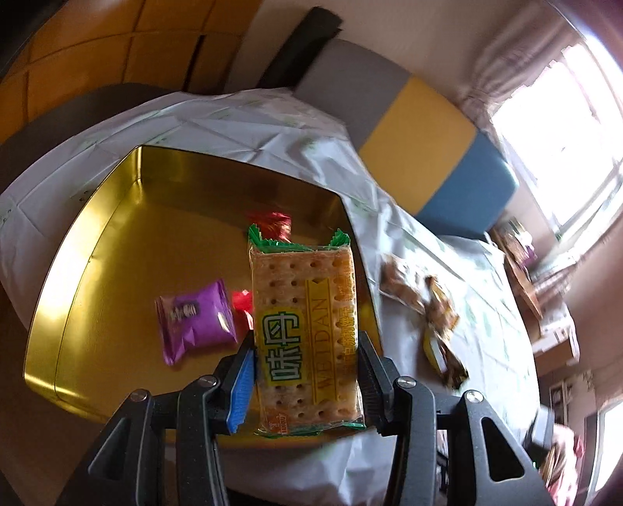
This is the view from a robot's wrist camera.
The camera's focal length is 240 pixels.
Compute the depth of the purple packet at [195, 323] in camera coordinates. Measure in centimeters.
15.7 cm, roughly.

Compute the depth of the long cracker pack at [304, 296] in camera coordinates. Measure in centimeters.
10.1 cm, roughly.

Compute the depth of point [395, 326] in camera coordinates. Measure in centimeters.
28.8 cm, roughly.

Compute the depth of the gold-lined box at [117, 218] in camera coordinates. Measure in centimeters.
19.7 cm, roughly.

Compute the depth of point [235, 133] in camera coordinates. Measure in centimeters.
37.5 cm, roughly.

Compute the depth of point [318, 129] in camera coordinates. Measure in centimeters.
58.0 cm, roughly.

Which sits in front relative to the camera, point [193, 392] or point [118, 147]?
point [193, 392]

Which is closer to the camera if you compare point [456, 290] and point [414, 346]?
Point [414, 346].

